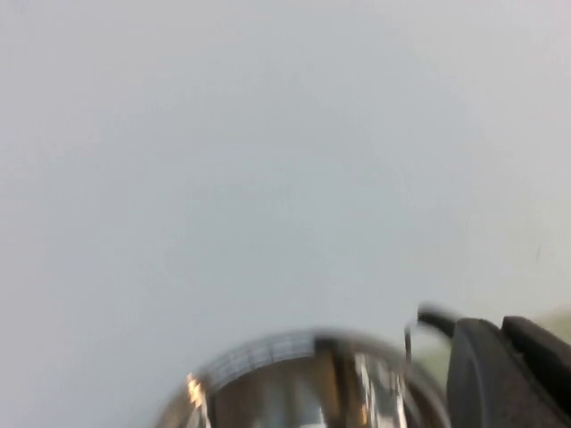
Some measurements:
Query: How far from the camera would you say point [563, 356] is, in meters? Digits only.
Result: 0.091
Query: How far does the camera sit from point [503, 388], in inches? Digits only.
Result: 3.2
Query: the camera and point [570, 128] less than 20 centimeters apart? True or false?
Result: False.
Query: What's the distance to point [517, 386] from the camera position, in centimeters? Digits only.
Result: 8.1
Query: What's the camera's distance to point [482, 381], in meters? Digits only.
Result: 0.086
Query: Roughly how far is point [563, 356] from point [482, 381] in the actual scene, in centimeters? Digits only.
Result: 1.7
